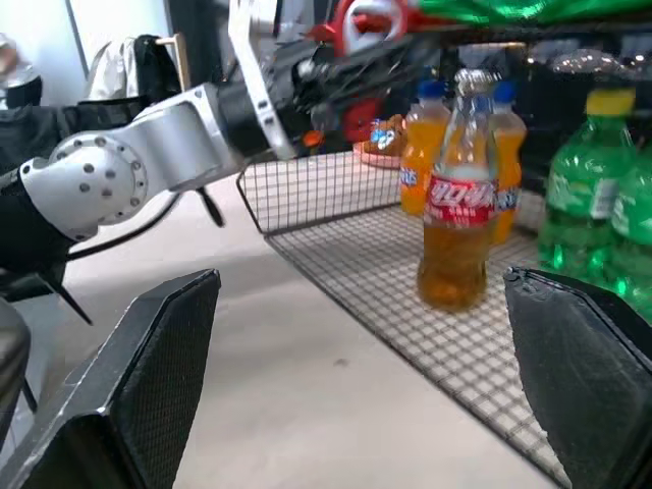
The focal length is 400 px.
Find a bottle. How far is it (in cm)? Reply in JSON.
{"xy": [460, 206], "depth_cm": 29.1}
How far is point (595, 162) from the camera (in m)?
0.307
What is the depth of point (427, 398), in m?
0.243
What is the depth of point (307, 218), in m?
0.502
